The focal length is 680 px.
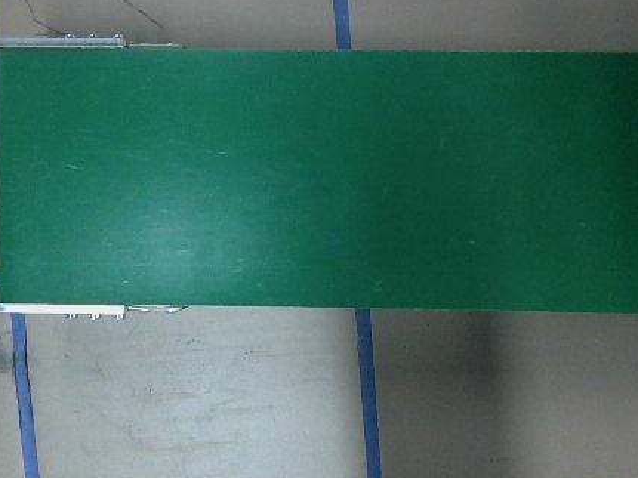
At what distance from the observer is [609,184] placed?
40.1cm

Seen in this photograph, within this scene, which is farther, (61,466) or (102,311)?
(61,466)

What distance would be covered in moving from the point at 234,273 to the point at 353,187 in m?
0.086

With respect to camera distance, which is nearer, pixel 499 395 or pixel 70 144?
pixel 70 144

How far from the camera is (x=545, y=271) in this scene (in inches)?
15.75

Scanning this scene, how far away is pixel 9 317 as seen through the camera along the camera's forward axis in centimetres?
47.5

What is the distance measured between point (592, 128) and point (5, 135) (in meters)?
0.344

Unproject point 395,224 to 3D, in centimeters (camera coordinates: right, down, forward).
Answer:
(4.5, -0.9, 40.0)

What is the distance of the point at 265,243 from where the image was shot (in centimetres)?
40.0

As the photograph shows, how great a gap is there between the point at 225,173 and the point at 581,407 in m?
0.289

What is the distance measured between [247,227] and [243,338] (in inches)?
4.16

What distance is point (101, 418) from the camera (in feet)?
1.564

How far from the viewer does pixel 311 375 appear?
47.3 centimetres

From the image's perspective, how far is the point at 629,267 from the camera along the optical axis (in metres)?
0.400

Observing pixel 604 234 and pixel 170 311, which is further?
pixel 170 311

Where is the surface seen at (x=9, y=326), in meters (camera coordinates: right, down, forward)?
(-0.217, 0.061, 0.476)

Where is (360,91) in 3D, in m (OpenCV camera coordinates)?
(0.024, -0.086, 0.400)

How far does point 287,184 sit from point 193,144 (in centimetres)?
6.0

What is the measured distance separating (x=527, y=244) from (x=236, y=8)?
0.248 meters

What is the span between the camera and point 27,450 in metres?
0.479

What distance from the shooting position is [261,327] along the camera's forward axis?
1.551 feet
